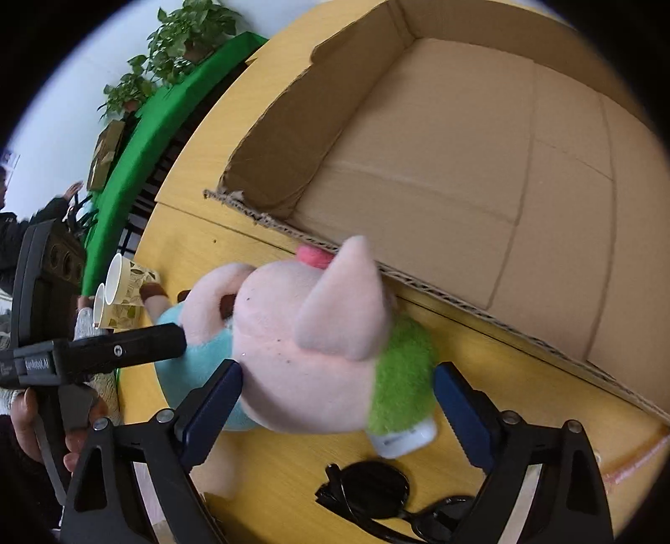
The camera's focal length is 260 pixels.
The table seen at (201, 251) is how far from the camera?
27.7 centimetres
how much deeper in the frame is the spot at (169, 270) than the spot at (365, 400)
18.3 centimetres
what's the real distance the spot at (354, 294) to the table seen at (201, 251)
24.3 centimetres
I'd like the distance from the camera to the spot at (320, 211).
20.7 centimetres
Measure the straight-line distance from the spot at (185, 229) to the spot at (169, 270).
6.1 centimetres
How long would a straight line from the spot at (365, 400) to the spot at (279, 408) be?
4.3 centimetres
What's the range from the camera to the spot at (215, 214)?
28.1 centimetres
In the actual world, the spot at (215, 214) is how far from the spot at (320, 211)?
15.3 centimetres
